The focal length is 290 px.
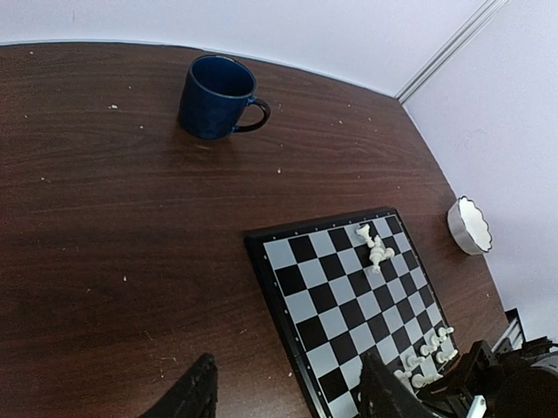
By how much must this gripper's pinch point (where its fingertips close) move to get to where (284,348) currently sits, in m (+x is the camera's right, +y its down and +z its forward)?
(-0.004, 0.088, 0.201)

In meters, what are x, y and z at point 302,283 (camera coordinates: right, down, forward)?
(0.018, 0.075, 0.326)

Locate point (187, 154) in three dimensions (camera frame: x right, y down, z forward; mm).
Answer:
(-128, -80, 355)

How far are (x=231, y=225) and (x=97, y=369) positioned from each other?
21.4cm

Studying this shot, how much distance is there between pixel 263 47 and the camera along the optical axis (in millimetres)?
553

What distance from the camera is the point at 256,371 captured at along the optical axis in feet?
0.882

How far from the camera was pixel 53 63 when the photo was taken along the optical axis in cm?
31.2

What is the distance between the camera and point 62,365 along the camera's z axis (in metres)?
0.185

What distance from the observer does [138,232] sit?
28.0cm

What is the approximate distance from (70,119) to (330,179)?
39.1 centimetres

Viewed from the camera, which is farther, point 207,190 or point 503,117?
point 503,117

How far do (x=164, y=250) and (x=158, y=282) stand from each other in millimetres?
35

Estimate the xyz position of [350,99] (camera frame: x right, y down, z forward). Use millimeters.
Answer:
(149, -274, 637)

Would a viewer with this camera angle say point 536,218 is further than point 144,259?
Yes

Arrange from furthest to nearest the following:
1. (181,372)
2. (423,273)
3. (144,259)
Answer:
(423,273)
(144,259)
(181,372)

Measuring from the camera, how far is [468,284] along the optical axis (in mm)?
524

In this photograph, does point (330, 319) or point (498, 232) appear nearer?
point (330, 319)

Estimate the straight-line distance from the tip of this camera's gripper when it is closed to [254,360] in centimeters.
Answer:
20.6

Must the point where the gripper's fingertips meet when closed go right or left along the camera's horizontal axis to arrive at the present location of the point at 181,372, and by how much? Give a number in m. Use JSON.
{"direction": "left", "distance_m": 0.099}

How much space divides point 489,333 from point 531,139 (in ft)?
1.534

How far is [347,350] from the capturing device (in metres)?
0.308

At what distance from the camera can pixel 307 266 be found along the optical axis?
340 millimetres

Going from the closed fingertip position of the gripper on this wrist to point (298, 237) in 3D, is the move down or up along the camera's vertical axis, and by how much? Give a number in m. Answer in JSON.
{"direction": "up", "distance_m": 0.029}

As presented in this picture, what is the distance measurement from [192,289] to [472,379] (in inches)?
11.42

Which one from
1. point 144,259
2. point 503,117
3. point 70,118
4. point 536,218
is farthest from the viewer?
point 503,117

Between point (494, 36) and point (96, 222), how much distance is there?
3.129 ft

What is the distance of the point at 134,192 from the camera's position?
29.8 cm
